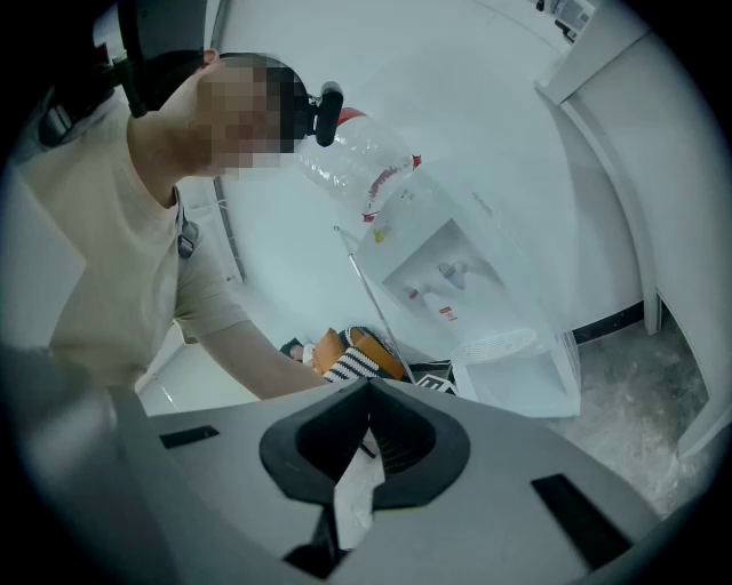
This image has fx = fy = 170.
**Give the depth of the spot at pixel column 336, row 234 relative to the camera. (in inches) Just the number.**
34.5

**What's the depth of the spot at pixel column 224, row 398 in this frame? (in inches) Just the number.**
92.6

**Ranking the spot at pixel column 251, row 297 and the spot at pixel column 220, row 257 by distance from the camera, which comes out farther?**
spot at pixel column 251, row 297

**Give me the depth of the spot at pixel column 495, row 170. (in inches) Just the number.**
13.6

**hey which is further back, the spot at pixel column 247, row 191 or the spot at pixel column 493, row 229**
spot at pixel column 247, row 191

